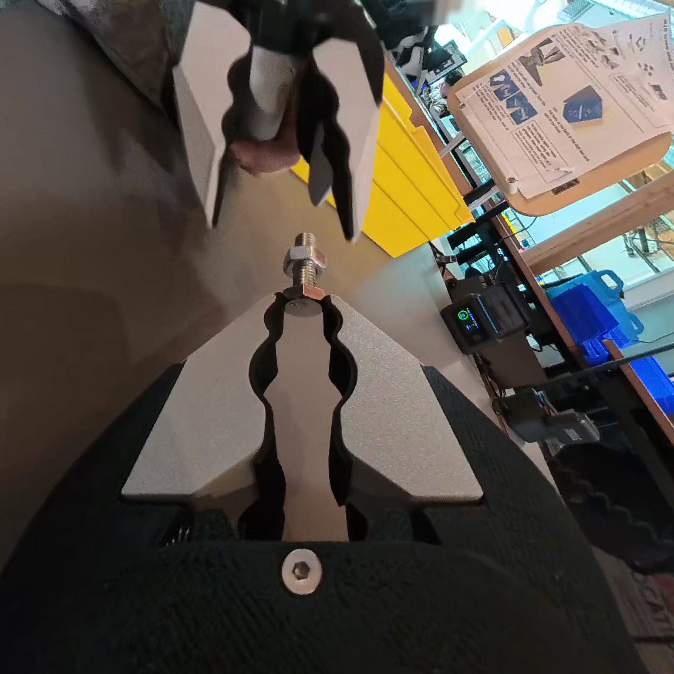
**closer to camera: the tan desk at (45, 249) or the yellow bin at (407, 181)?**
tan desk

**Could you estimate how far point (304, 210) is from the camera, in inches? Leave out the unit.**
12.6

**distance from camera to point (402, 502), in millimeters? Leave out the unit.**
66

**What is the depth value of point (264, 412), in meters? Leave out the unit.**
0.080

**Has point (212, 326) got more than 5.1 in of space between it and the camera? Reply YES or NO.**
YES

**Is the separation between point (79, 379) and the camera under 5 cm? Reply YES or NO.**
NO

